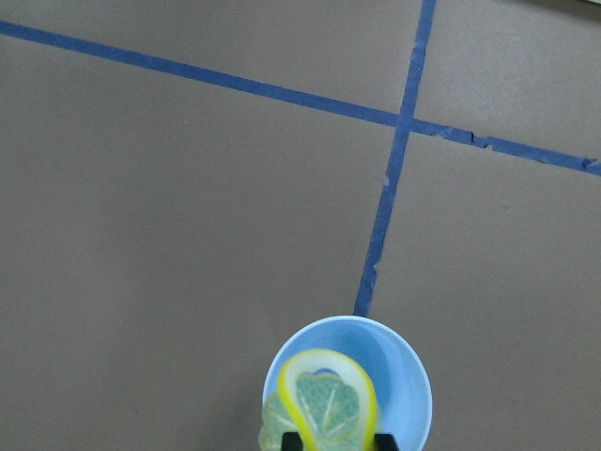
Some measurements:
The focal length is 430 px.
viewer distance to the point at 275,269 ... 286 millimeters
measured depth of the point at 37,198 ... 294 millimeters
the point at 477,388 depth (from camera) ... 275 millimeters
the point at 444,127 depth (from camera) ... 302 millimeters
